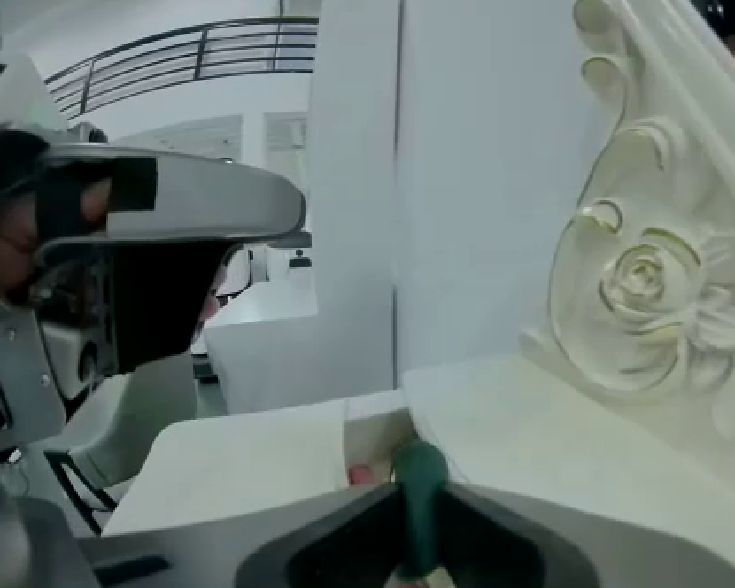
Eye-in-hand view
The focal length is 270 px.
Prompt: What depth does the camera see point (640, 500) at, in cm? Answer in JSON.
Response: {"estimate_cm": 6.1}

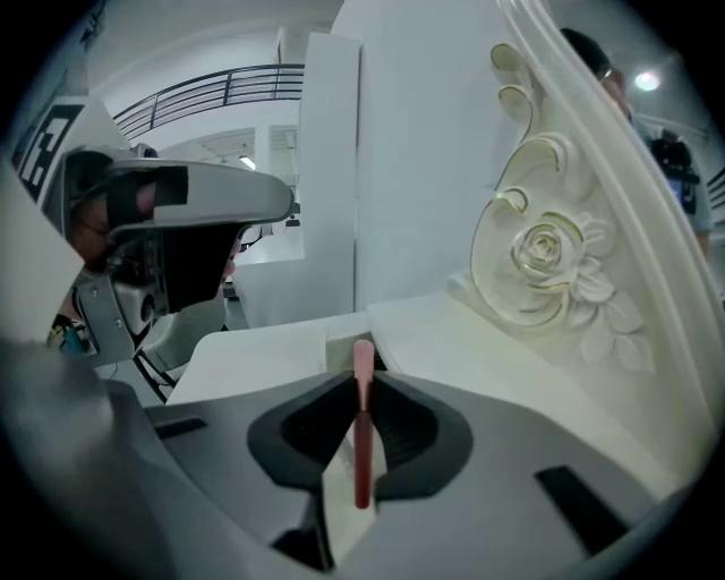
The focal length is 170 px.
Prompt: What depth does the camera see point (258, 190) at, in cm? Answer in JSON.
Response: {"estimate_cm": 7.8}

